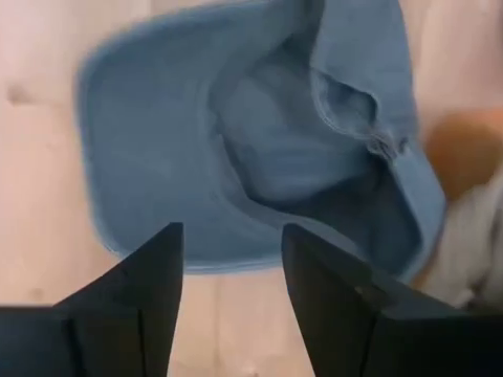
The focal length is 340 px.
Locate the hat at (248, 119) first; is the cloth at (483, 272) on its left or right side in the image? right
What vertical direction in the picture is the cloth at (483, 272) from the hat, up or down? down
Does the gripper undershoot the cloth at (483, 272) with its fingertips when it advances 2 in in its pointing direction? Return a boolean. true
